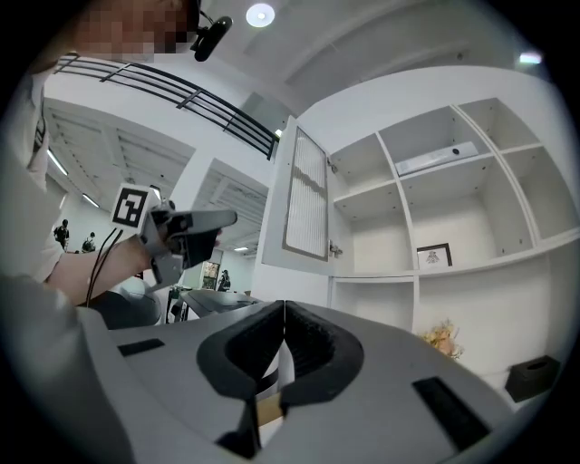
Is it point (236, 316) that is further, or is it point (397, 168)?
point (397, 168)

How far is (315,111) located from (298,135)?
5.542 ft

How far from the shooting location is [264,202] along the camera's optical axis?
2.49 meters

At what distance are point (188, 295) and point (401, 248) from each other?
115.1 cm

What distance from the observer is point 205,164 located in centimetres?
120.4

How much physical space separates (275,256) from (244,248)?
504.2cm

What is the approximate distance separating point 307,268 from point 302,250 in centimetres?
5.6

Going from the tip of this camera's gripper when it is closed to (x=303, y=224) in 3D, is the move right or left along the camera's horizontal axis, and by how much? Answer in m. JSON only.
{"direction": "right", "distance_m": 0.052}

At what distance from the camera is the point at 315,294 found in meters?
0.75

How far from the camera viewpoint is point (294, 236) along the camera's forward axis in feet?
1.23

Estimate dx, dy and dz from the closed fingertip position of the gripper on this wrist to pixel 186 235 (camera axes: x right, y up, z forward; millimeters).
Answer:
(-150, 51, 76)

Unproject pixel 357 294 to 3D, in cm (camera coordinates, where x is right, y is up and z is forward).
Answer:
(33.8, -29.5, 59.6)

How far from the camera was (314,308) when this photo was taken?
9.2 centimetres

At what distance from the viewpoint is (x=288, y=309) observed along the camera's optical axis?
0.320ft

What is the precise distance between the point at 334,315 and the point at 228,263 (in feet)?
18.17

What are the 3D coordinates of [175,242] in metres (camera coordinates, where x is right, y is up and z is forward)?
(-0.175, -0.014, 0.178)

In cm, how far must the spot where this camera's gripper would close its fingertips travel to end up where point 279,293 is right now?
96.6

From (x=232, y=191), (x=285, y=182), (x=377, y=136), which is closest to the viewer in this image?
(x=285, y=182)

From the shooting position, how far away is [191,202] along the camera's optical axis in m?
1.09

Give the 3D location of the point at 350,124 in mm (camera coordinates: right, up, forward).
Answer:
(551, 971, 967)

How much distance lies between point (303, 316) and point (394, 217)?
70.4 centimetres

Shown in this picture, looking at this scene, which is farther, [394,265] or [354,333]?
[394,265]

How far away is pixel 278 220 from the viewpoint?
0.35 meters

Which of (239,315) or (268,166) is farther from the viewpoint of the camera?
(268,166)

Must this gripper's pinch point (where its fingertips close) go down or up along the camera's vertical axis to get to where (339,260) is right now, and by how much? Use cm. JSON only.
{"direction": "down", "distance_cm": 5.5}

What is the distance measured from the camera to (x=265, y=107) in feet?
8.73

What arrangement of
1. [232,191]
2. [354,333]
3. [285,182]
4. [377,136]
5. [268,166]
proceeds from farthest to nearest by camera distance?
[232,191] > [268,166] > [377,136] > [285,182] > [354,333]
